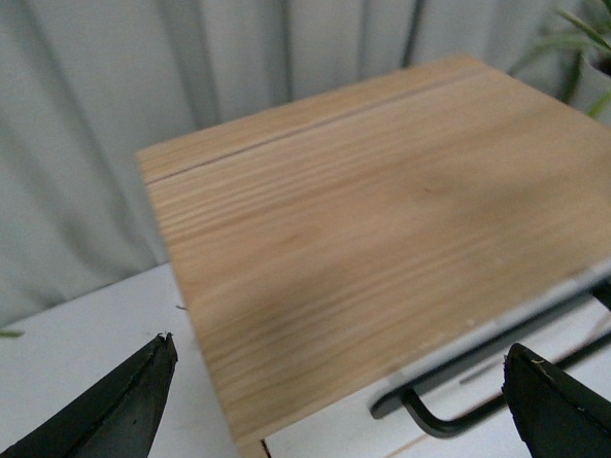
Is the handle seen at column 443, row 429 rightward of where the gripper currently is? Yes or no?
Yes
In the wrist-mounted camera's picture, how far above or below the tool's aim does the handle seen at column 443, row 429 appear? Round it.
Down: 13 cm
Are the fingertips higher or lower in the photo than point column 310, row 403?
Higher
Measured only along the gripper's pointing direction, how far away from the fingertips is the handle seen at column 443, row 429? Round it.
7 cm
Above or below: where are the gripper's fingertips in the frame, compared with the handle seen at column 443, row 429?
Above
